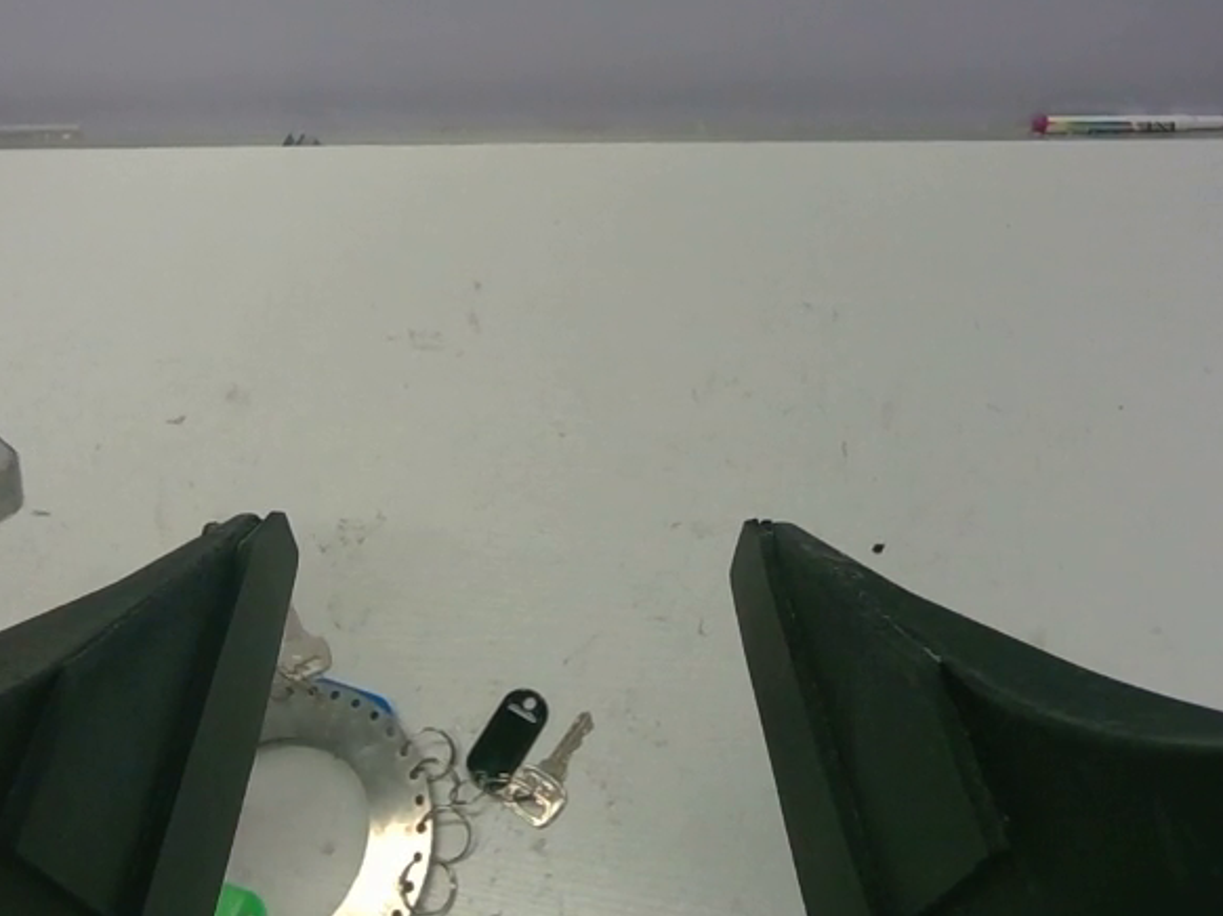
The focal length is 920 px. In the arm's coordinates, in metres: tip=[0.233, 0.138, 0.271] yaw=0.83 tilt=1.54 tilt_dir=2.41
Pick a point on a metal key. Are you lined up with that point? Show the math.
Metal key: at (536, 782)
Going straight down, the gripper lands at: (606, 889)
Offset right in the image ≈ -0.029 m
Offset up in the image ≈ 0.043 m
Image right, in the arm's axes = (cos(yaw), sin(yaw)) = (cos(0.83), sin(0.83)) = (0.675, 0.738)
Image up, in the arm's axes = (-sin(yaw), cos(yaw)) = (-0.738, 0.675)
Move = offset right × image right + offset up × image up = -0.029 × (0.675, 0.738) + 0.043 × (-0.738, 0.675) = (-0.051, 0.008) m
Target = tip + move = (0.233, 0.138) + (-0.051, 0.008) = (0.182, 0.146) m
Distance to move = √((-0.051)² + 0.008²) = 0.052 m
Lined up (within 0.02 m)? 0.052 ≥ 0.02, so no
